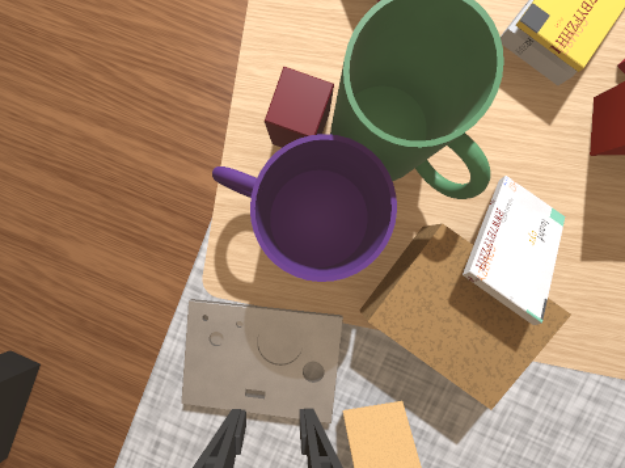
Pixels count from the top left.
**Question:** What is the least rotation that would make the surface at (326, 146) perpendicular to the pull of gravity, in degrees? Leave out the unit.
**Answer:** 89

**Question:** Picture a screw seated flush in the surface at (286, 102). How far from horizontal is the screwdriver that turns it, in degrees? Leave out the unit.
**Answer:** 90

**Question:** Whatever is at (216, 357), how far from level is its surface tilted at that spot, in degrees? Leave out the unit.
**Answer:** 0

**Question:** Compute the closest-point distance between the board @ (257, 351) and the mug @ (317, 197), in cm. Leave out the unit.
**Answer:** 3.5

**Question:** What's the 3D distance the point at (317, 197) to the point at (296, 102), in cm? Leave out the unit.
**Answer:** 7.3

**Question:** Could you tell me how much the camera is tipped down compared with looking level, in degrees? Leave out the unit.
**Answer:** 88

